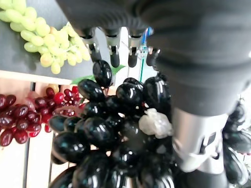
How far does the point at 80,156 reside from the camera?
9.3 centimetres

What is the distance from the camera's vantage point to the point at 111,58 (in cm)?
17.1

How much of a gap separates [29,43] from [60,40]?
70 mm

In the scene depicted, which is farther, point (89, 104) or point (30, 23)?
point (30, 23)

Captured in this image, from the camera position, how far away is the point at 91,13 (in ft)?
0.22

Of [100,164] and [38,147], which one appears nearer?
[100,164]

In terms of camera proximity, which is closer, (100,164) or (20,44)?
(100,164)

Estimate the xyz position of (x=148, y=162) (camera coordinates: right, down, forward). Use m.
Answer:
(0.014, 0.043, 0.087)

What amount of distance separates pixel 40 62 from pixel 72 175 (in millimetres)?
309

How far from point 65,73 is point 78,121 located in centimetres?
30.9

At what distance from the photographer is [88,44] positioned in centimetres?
13.0

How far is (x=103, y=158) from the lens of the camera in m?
0.09

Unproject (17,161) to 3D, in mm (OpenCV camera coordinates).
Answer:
(-245, 134, 273)

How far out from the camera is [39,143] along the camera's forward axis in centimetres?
30.8

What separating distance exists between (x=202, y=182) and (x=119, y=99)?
83mm

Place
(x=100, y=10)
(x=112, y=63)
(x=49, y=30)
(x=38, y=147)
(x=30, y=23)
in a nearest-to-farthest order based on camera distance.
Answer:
(x=100, y=10)
(x=112, y=63)
(x=30, y=23)
(x=49, y=30)
(x=38, y=147)

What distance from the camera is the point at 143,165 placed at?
0.09 metres

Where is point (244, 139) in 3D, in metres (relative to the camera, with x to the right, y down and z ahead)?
(0.091, 0.029, 0.096)

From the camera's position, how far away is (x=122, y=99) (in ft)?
0.36

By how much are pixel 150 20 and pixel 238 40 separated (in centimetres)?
3.4

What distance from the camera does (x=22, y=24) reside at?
0.22 metres

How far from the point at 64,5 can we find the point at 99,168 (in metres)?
0.10

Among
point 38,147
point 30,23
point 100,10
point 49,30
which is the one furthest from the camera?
point 38,147
